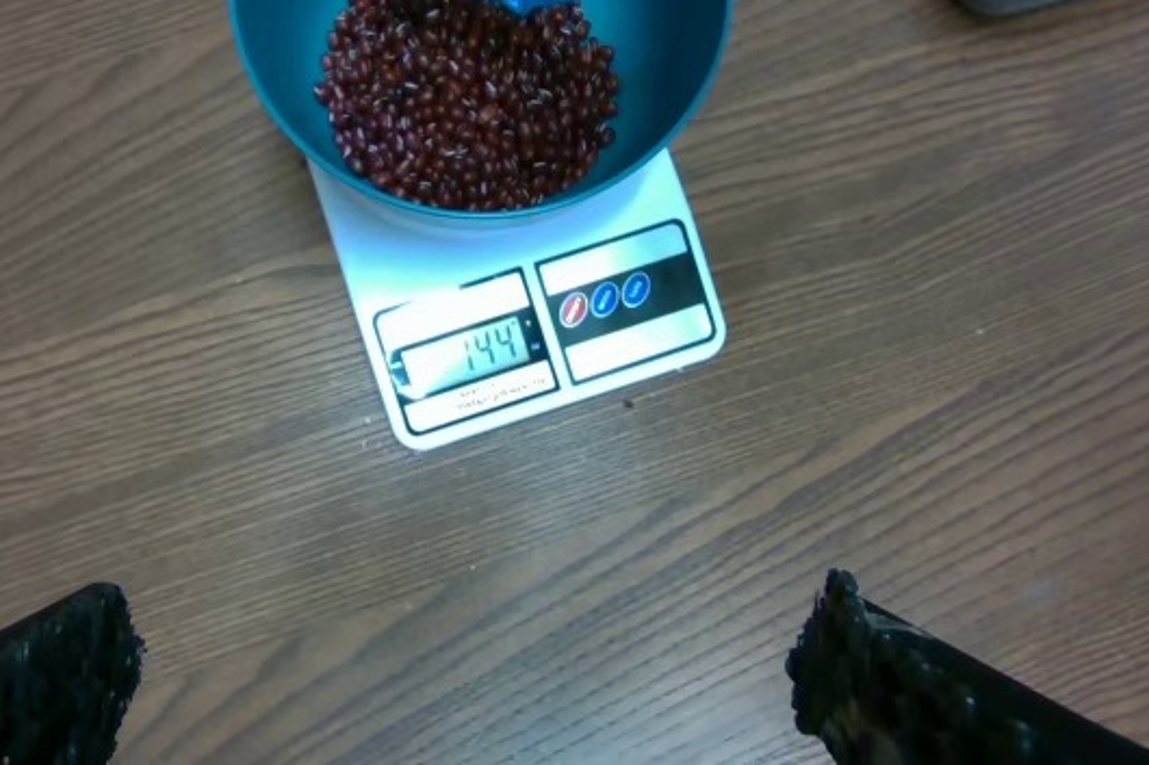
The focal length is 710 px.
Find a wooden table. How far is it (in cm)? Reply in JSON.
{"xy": [48, 375], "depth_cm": 31.6}
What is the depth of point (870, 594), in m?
0.314
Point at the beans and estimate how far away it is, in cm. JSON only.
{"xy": [469, 94], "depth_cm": 26.9}
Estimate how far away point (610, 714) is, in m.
0.306
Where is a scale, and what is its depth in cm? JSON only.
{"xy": [534, 310], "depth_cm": 30.4}
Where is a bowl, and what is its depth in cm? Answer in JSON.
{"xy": [664, 83], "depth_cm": 26.8}
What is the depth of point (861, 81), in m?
0.337
